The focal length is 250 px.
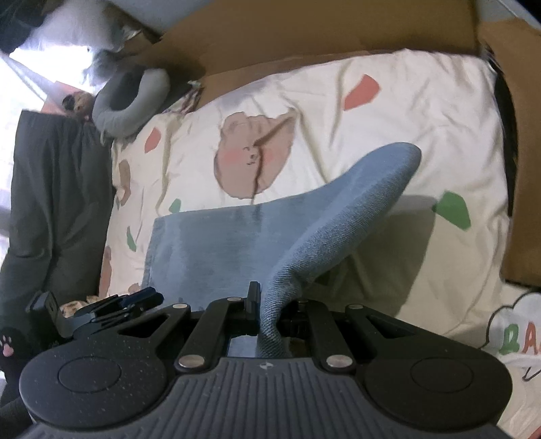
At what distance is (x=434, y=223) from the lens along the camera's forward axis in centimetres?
25.6

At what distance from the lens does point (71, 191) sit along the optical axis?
0.660 meters

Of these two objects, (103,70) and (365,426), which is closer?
(365,426)

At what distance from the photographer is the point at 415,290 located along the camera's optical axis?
25.2cm

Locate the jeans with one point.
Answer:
[338,216]

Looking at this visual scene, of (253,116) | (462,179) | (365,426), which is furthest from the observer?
(253,116)

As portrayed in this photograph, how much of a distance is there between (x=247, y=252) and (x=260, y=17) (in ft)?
1.565

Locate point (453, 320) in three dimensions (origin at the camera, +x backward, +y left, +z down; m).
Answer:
(-0.211, -0.209, 0.102)

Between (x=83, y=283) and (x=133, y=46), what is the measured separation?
0.831m

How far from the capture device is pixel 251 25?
42.3cm

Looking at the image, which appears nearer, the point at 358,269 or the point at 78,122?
the point at 358,269

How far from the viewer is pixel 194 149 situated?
1.854ft

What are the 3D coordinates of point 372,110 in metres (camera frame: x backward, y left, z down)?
(-0.338, -0.166, -0.187)

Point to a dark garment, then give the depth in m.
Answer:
(51, 203), 0.615 m

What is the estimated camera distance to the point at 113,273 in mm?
703

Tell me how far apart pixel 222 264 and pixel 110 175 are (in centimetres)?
65.7

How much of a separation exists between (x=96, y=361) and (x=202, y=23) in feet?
2.242

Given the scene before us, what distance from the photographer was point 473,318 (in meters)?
0.192

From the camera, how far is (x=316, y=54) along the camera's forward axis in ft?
1.473
